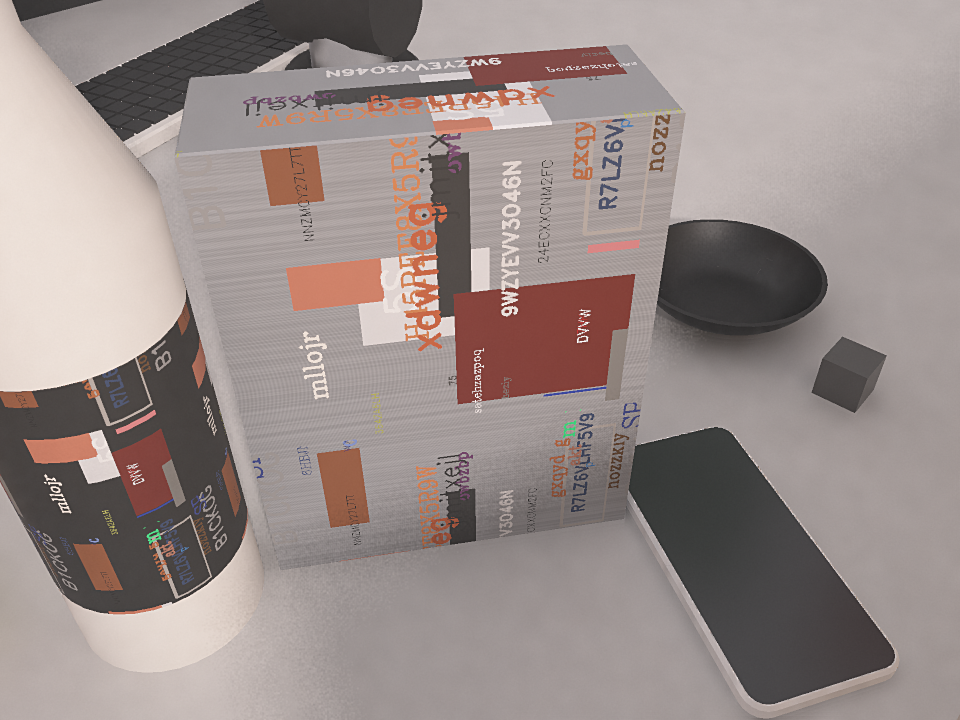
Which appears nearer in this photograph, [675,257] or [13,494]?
[13,494]

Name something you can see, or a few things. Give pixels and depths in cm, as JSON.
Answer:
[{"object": "bowl", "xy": [737, 277], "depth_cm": 54.1}, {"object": "box", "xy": [434, 288], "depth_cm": 29.8}]

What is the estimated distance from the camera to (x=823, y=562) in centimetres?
37.1

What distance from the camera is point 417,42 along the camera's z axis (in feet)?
2.839

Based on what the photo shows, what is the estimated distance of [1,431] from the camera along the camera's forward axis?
0.851 feet

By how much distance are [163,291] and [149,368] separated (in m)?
0.024

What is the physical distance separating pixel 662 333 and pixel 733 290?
2.41 inches

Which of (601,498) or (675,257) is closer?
(601,498)

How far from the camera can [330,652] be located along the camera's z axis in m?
0.350

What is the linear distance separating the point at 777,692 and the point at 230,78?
0.975ft

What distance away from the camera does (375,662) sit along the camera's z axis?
0.346m

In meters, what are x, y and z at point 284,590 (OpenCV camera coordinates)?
(-0.084, 0.099, 0.372)

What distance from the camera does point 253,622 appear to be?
0.361m

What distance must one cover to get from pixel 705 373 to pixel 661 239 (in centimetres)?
19.3

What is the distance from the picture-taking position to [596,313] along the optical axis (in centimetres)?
31.8

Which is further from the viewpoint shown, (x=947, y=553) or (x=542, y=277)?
(x=947, y=553)

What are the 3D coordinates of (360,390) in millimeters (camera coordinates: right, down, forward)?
(-44, 11, 322)

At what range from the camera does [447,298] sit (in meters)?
0.302
